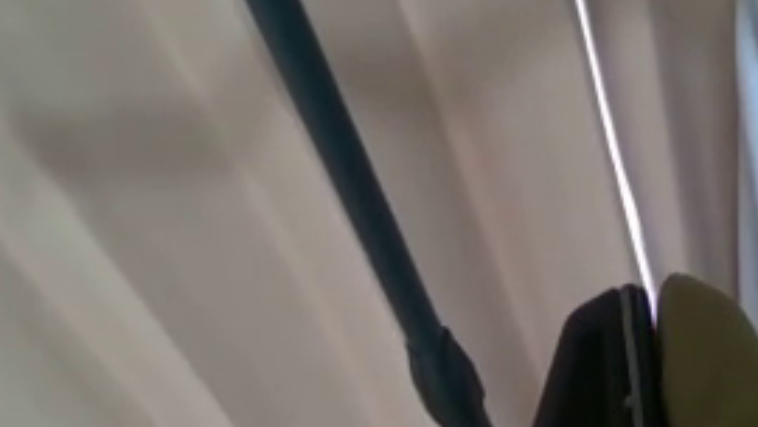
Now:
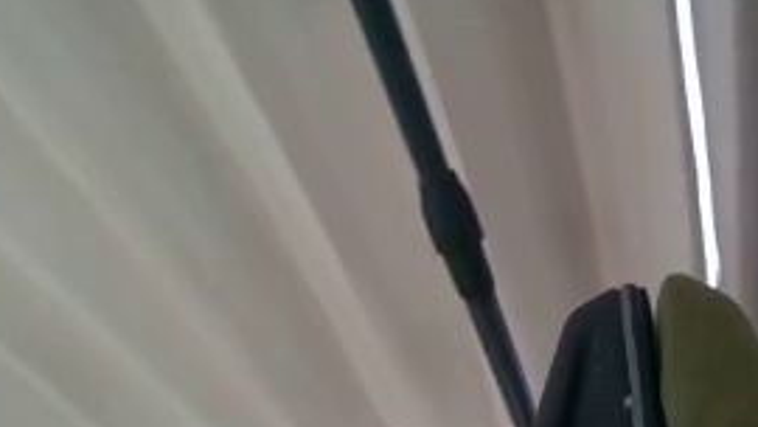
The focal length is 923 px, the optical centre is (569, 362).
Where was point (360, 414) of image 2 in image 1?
out of view
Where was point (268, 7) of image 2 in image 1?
[154, 208]
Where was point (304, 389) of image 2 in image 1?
out of view
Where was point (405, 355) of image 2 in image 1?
out of view
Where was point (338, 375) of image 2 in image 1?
out of view
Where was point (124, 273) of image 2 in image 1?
out of view
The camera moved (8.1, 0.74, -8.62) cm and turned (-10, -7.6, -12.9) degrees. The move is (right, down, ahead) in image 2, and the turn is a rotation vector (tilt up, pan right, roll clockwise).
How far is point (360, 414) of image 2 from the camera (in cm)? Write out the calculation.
In image 1: out of view, so can't triangulate
Depth by eye: about 131.8 cm
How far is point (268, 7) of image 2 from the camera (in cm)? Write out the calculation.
In image 1: (154, 208)
Lens distortion: small
With the camera's turn undone = (154, 208) rotated by (10, 7.6, 12.9) degrees = (338, -29)
Disparity in x = 338 - 268 = 70 px
Pixels from centre = 338 - 569 = -231 px
Depth = (focal length * move right - pixels from centre * move ahead) / disparity = (923 * 8.1 - (-231) * (-8.62)) / 70 = (7476.3 - 1991.22) / 70 = 5485.08 / 70 = 78.4 cm
